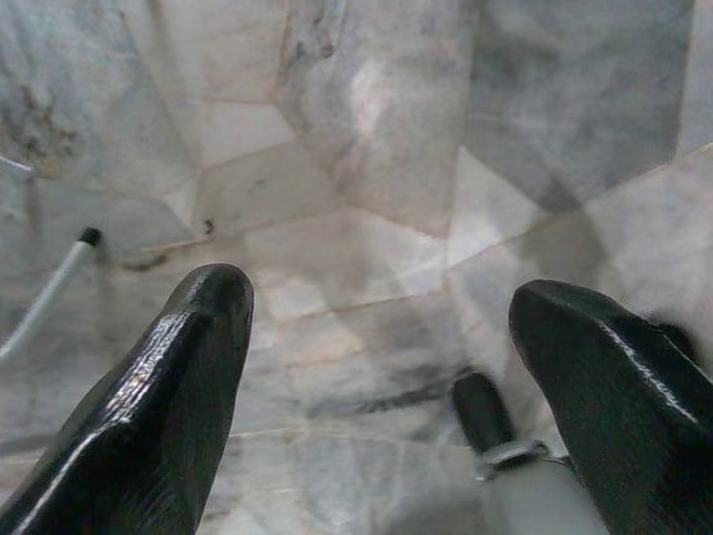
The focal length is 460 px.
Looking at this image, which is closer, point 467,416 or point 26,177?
point 467,416

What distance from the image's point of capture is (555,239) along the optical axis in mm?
641

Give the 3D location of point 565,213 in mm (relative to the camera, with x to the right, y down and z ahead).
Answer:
(293, -77, 640)

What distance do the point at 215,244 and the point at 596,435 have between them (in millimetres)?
692

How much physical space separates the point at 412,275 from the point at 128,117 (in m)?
0.531

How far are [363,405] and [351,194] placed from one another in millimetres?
314

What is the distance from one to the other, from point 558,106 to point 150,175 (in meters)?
0.635

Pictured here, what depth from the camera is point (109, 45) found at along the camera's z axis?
2.463 feet

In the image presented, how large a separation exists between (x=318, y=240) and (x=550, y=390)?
24.05 inches

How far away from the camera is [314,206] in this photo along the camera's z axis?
689 mm

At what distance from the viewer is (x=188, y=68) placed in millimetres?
729

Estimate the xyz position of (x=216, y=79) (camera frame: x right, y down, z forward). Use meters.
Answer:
(-0.229, -0.301, 0.721)

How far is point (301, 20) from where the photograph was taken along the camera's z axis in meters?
0.705

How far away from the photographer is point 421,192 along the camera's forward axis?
66.9 cm

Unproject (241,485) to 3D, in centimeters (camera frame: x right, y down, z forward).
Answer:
(-18.0, 33.2, 68.5)

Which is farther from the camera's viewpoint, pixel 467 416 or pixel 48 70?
pixel 48 70

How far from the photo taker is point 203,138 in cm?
71.9

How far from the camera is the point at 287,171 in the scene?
697mm

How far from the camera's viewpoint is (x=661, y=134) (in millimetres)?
627

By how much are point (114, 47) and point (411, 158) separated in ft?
1.755
